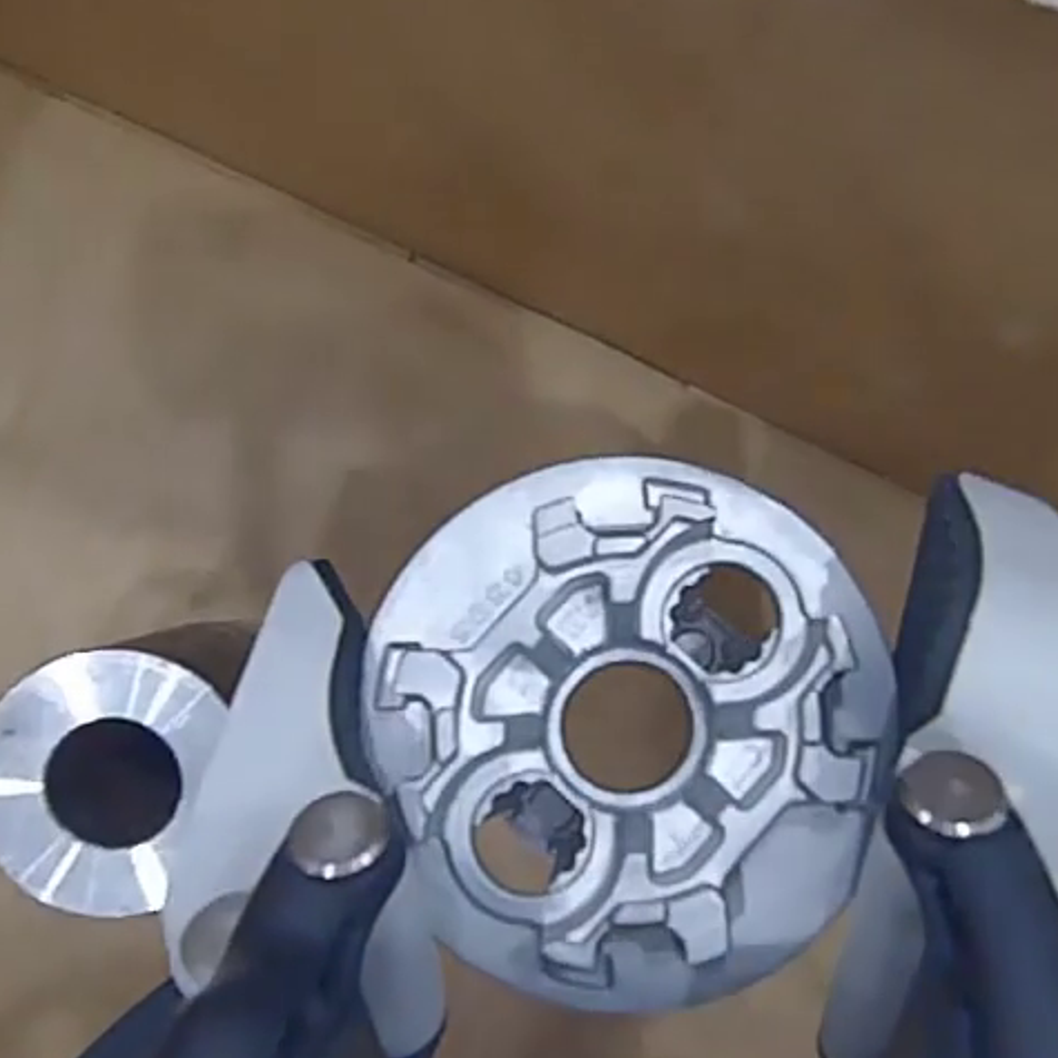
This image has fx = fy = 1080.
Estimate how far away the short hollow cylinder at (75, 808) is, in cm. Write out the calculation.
Real span ≈ 3.7 cm
Edge pixels: (45, 902), (130, 642)
Span in pixels = √((130 - 45)² + (902 - 642)²) = 274 px
Distance = focal length · real span / span in pixels = 1080 · 3.7 / 274 = 14.6 cm
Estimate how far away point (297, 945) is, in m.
0.08
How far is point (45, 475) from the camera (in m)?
0.20
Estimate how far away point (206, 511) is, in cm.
20.0
